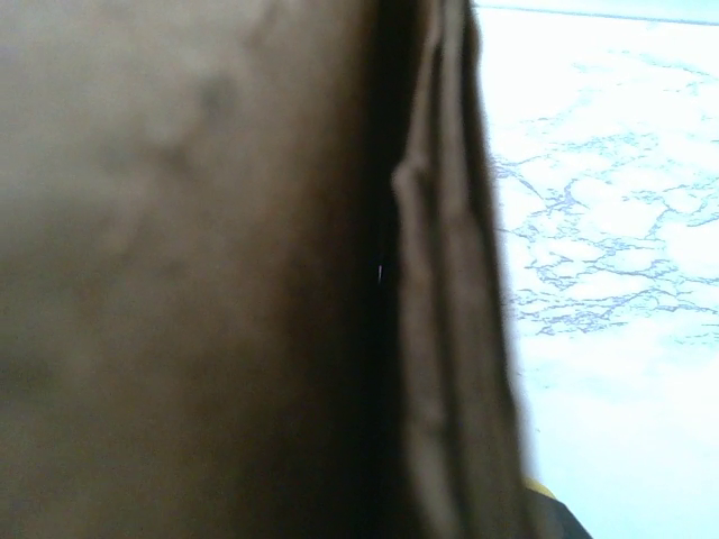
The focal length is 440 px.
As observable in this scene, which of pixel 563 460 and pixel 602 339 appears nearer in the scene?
pixel 563 460

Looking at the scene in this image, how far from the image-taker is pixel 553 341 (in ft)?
0.61

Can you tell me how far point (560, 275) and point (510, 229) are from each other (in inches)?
1.27

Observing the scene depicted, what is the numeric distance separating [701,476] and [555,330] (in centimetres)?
6.9

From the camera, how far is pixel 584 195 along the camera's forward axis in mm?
230

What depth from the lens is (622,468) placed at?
0.16 m

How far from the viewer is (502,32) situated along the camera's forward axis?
31.5cm

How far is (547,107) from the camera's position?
26.9 centimetres

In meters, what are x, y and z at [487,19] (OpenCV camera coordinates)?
(0.095, -0.188, 0.325)

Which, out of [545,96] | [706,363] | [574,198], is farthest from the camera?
[545,96]

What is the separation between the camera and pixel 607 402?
0.17m

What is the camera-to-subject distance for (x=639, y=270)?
0.20 m

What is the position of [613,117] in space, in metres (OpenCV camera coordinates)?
(0.153, -0.094, 0.264)

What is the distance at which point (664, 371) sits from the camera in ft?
0.58

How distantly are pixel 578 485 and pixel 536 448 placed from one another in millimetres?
17

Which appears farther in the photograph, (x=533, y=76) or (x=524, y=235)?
(x=533, y=76)

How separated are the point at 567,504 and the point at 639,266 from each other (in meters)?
0.12

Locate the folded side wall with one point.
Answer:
[443, 337]
